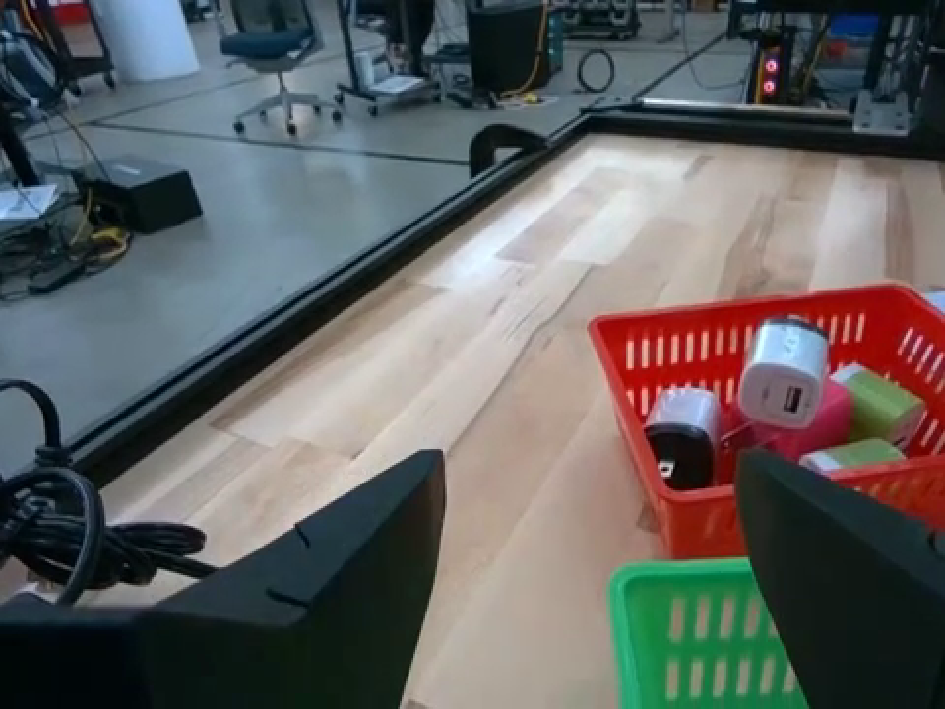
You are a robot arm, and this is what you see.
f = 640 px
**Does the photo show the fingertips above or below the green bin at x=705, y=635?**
above

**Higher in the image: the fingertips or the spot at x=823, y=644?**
the fingertips

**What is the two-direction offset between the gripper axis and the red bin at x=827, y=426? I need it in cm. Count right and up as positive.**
10.9, -5.9

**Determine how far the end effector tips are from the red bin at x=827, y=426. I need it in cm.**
18.7

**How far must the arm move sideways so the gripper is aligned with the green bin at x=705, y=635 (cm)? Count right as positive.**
3.8

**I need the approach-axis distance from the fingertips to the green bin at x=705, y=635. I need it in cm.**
4.8

